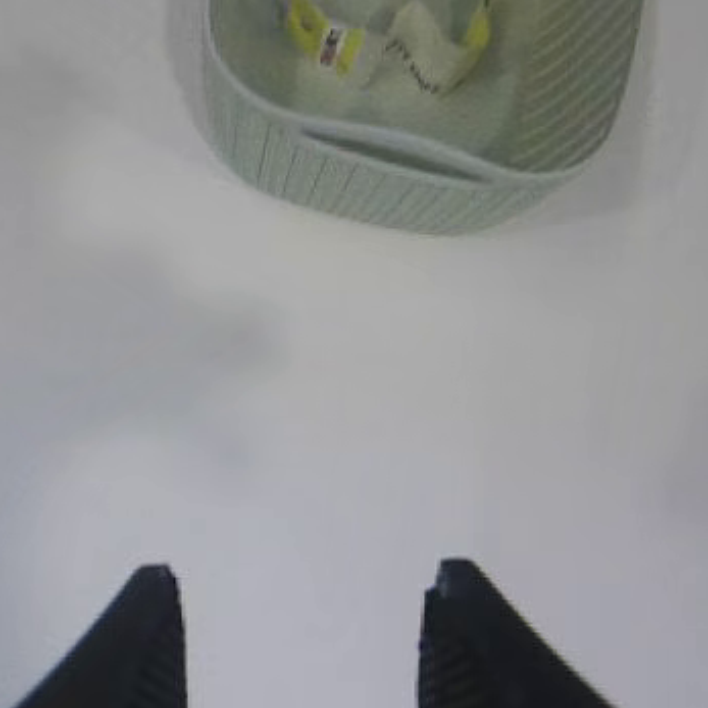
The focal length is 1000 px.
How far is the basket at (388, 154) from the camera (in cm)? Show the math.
Physical size ≈ 14.7 cm
Opposite edges: (207, 82), (625, 82)
Size in pixels = 625 - 207 = 418 px
Distance = focal length × physical size / size in pixels = 1000 × 14.7 / 418 = 35.2 cm
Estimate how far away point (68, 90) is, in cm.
41.1
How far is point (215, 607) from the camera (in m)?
0.367
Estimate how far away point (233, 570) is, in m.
0.371
